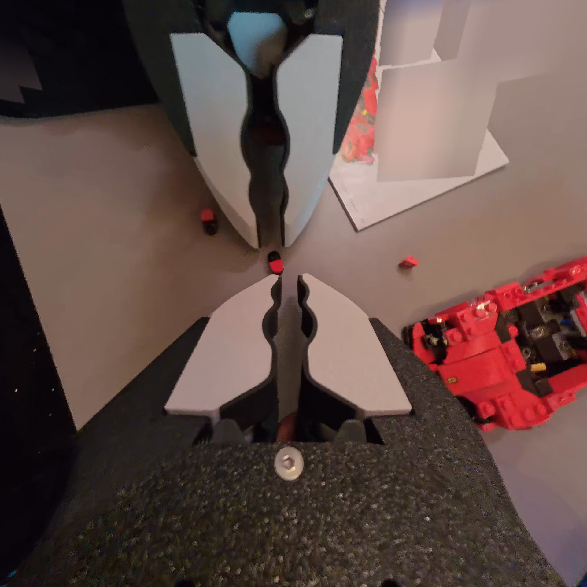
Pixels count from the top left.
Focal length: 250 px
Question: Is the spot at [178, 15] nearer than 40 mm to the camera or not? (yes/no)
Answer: no

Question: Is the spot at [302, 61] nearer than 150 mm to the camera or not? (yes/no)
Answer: yes

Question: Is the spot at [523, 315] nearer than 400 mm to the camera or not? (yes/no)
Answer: yes

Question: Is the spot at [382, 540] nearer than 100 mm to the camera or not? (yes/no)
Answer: yes

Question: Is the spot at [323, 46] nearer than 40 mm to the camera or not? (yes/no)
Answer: no

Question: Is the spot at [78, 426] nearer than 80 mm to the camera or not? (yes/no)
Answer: no

